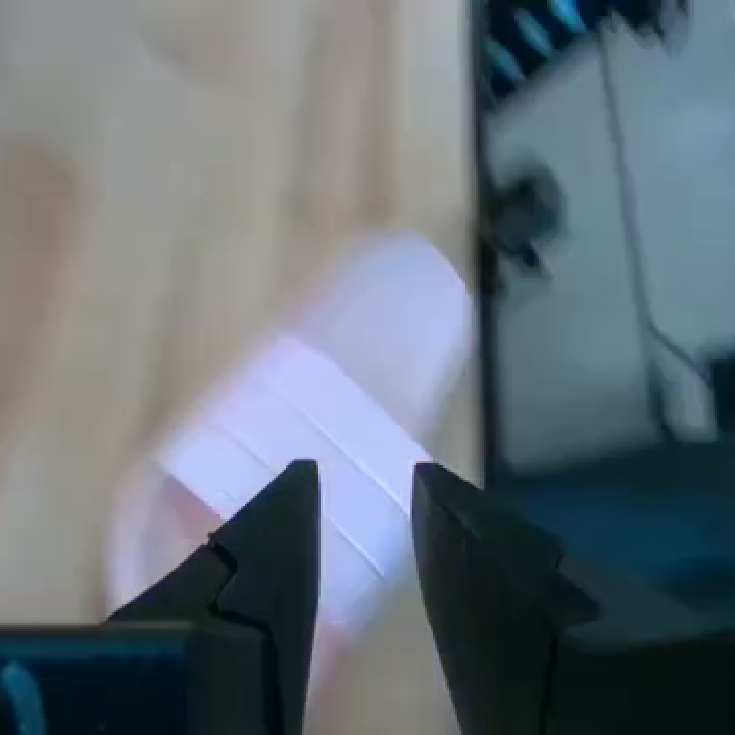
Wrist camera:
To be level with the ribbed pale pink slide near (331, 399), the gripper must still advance 14 cm.
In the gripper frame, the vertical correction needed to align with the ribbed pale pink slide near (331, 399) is 4 cm down.
